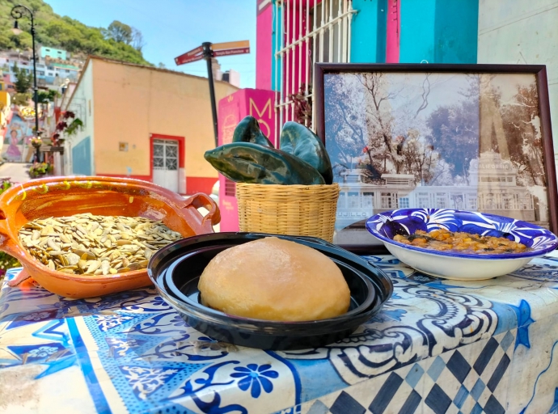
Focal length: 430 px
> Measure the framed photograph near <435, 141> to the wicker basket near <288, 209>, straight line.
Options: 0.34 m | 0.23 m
0.34 m
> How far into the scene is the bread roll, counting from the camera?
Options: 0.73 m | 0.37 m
0.37 m
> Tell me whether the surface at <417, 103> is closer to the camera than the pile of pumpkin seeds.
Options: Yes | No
No
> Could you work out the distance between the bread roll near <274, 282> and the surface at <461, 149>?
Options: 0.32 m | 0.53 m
0.53 m
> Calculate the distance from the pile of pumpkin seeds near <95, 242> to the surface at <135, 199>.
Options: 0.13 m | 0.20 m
0.13 m
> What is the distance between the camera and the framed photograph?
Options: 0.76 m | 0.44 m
0.76 m
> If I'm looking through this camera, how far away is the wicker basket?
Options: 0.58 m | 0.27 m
0.58 m
